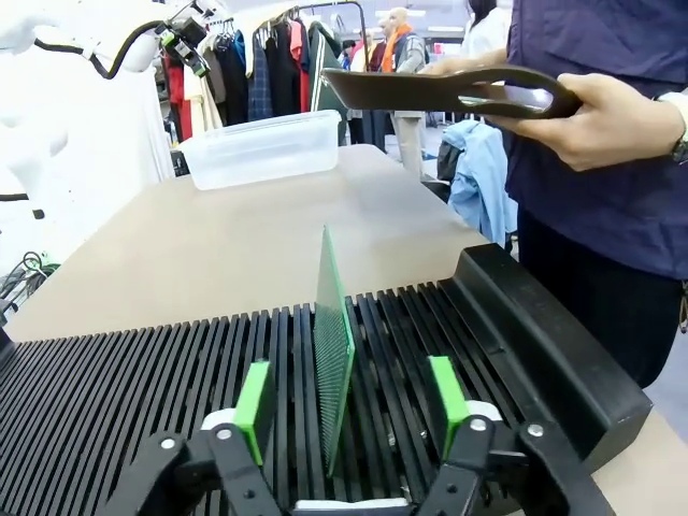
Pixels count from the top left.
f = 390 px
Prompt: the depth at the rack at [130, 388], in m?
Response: 0.227

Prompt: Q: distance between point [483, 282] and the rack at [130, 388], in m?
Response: 0.253

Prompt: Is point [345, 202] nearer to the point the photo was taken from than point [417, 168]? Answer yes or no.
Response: Yes.

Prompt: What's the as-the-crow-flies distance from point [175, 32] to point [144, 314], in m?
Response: 0.610

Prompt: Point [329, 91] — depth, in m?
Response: 1.709

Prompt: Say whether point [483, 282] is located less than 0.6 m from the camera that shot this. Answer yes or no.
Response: Yes.

